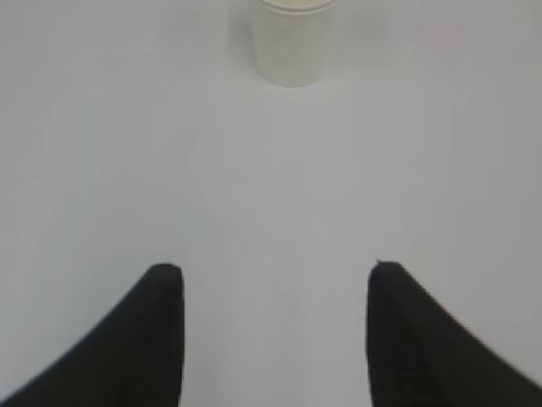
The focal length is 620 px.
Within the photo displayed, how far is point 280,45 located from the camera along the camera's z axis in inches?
16.89

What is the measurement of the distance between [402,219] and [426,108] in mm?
100

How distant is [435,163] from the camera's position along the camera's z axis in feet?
1.416

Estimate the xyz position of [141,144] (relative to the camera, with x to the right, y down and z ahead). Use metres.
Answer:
(-0.090, -0.041, 0.433)

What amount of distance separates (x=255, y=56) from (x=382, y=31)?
108 millimetres

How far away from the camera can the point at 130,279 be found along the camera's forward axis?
0.380m

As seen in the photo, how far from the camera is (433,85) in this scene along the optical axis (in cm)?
47.1

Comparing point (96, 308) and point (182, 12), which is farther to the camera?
point (182, 12)

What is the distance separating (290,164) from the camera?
0.428 m

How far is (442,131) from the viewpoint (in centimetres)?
44.7

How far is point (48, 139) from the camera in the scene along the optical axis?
1.425 feet

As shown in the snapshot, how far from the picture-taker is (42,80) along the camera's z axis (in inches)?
18.21

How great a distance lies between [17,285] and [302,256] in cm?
17.0

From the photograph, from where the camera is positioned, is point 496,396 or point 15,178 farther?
point 15,178

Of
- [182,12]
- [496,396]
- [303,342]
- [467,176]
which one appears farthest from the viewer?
[182,12]

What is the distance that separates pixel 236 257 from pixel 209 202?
44 mm

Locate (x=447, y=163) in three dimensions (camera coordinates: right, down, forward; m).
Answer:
(0.121, -0.028, 0.432)

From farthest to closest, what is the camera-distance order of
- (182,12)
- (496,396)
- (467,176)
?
(182,12)
(467,176)
(496,396)

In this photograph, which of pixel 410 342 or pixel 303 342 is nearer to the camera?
pixel 410 342

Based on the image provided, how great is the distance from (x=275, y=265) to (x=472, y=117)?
0.188 metres

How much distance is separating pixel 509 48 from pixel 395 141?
0.140 m

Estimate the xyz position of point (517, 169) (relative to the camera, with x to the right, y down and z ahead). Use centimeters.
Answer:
(16.8, -2.3, 43.0)

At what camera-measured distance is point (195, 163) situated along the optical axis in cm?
42.6
